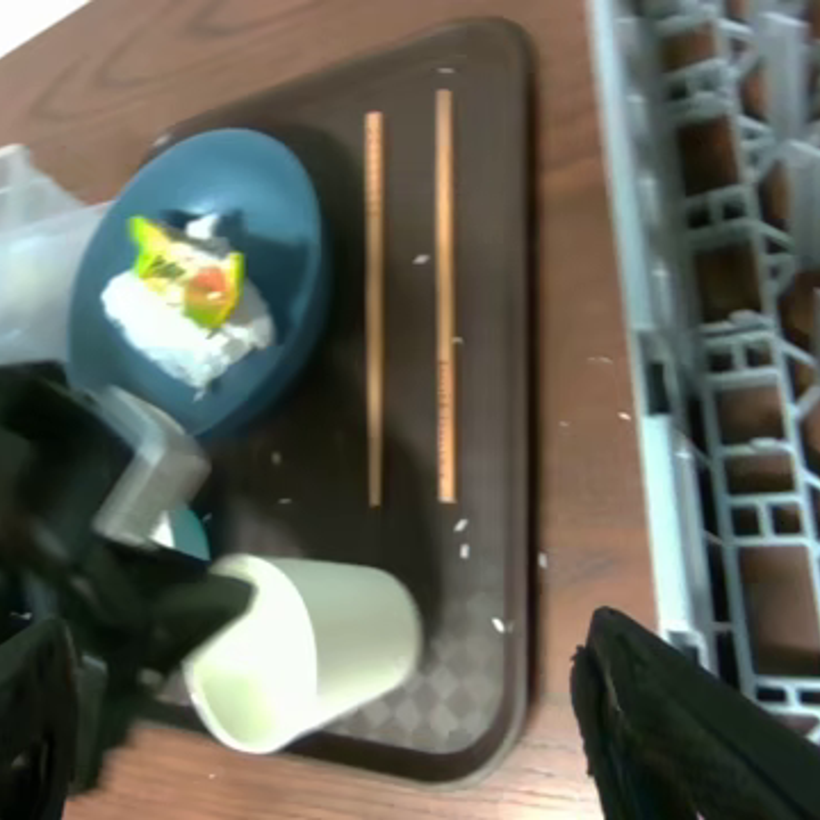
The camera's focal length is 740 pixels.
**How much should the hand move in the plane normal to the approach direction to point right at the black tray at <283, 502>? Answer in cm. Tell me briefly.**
Go 1.9 centimeters left and 15.3 centimeters down.

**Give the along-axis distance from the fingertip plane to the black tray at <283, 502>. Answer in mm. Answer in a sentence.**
Measured along the approach axis, the fingertips are short of the black tray at <283, 502> by 288 millimeters.

